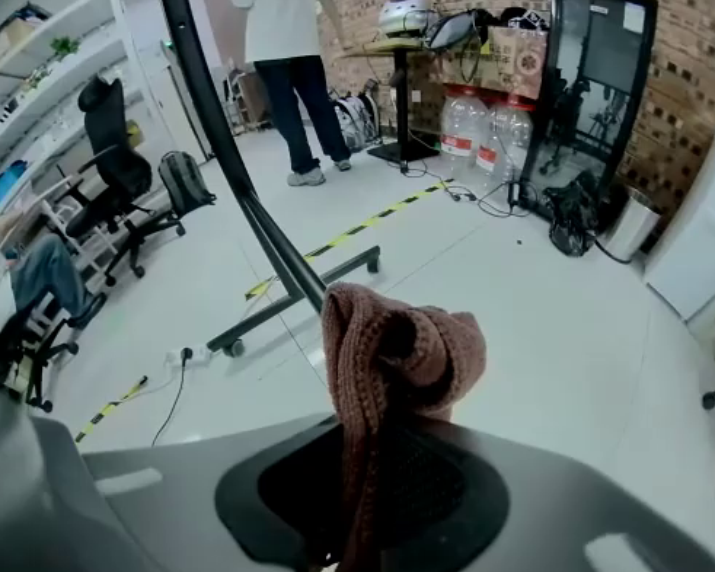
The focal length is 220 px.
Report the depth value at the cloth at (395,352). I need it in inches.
About 3.7 inches.
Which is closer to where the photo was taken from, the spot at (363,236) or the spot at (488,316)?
The spot at (488,316).
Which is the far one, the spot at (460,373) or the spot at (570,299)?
The spot at (570,299).
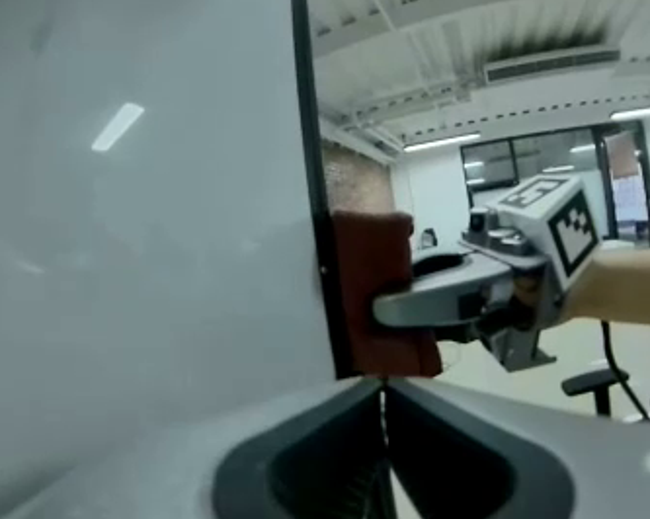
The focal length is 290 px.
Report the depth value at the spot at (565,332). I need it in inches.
About 85.3 inches.
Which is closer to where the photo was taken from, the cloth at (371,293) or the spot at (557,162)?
The cloth at (371,293).
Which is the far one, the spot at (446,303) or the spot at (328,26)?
The spot at (328,26).
